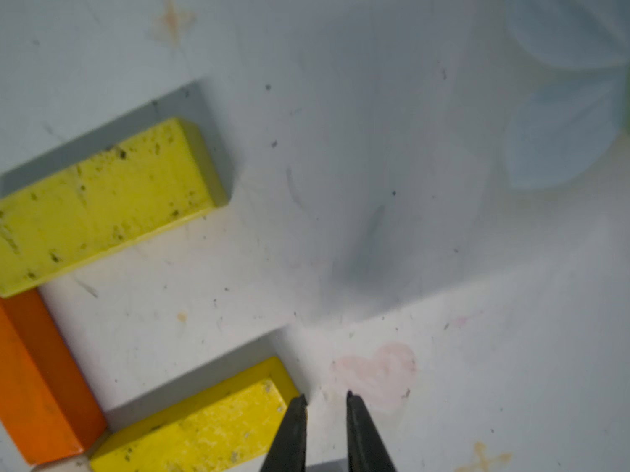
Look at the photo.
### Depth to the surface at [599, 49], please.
about 96 millimeters

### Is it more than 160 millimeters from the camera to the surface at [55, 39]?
no

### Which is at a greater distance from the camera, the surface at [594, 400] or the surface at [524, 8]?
the surface at [594, 400]

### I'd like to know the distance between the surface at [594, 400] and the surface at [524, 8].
about 150 millimeters

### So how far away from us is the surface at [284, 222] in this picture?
about 111 millimeters

